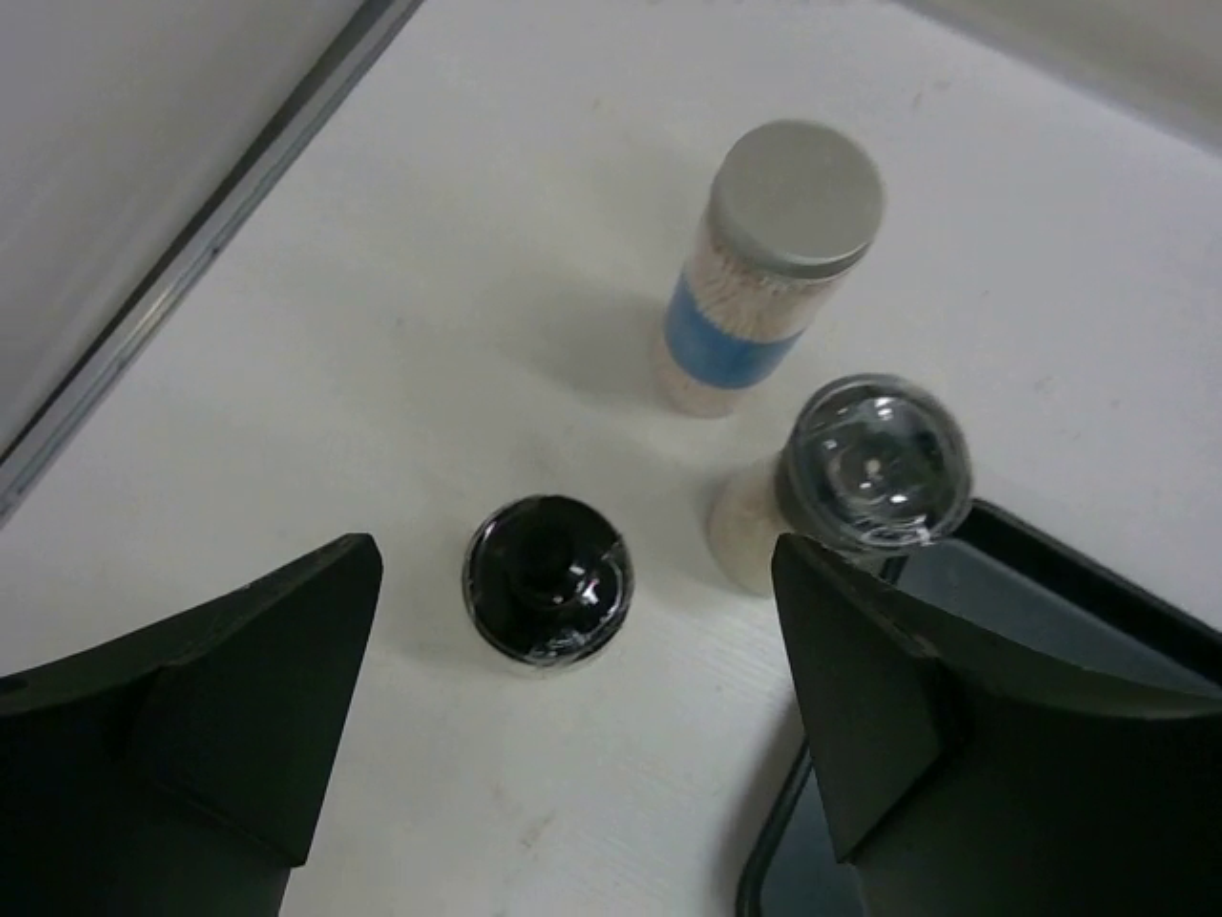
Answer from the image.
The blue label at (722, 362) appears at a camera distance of 32 cm.
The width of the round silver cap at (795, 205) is 6 cm.
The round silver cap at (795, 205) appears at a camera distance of 25 cm.
